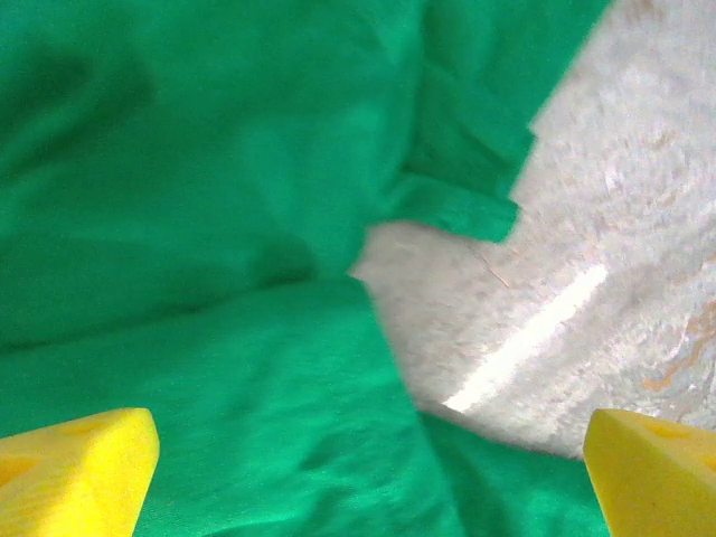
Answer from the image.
Is the gap between the camera and the spot at pixel (95,33) smaller than 30cm?
Yes
Find the distance between the spot at pixel (129,233) and the camera. (in centimetres)
~11.8cm
The spot at pixel (351,147) is how far from the camera in centimetres?
~13.0cm
